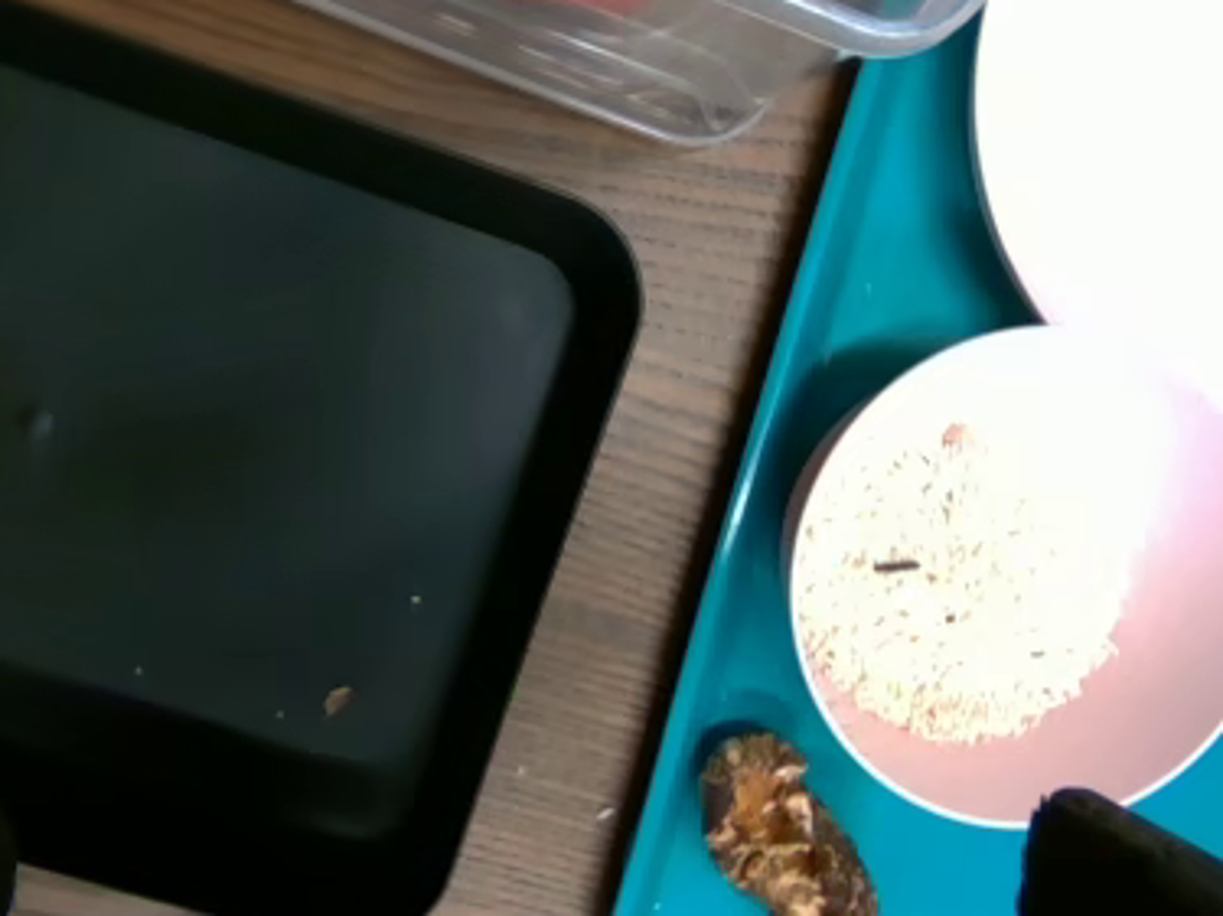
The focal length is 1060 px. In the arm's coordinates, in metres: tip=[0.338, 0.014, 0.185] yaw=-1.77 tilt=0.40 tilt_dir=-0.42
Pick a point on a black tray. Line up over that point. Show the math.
Black tray: pixel (44, 383)
Going straight down, the gripper lands at: (454, 536)
Gap right in the picture: about -0.105 m
Gap up in the picture: about 0.040 m
Picture right, in the arm's axes = (cos(yaw), sin(yaw)) = (cos(-1.77), sin(-1.77)) = (-0.198, -0.980)
Picture up, in the arm's axes = (-sin(yaw), cos(yaw)) = (0.980, -0.198)
Move = gap right * picture right + gap up * picture up = -0.105 * (-0.198, -0.980) + 0.040 * (0.980, -0.198) = (0.060, 0.095) m
Target = tip + move = (0.338, 0.014) + (0.060, 0.095) = (0.398, 0.109) m
Length of the move = sqrt(0.060^2 + 0.095^2) = 0.112 m
Lined up to begin with (within 0.02 m)? 0.112 >= 0.02, so no
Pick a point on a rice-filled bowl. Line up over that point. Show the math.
Rice-filled bowl: pixel (1028, 516)
Going straight down, the gripper lands at: (454, 536)
Gap right in the picture: about 0.151 m
Gap up in the picture: about 0.007 m
Picture right, in the arm's axes = (cos(yaw), sin(yaw)) = (cos(-1.77), sin(-1.77)) = (-0.198, -0.980)
Picture up, in the arm's axes = (-sin(yaw), cos(yaw)) = (0.980, -0.198)
Move = gap right * picture right + gap up * picture up = 0.151 * (-0.198, -0.980) + 0.007 * (0.980, -0.198) = (-0.023, -0.149) m
Target = tip + move = (0.338, 0.014) + (-0.023, -0.149) = (0.315, -0.135) m
Length of the move = sqrt((-0.023)^2 + (-0.149)^2) = 0.151 m
Lined up to begin with (within 0.02 m)? 0.151 >= 0.02, so no
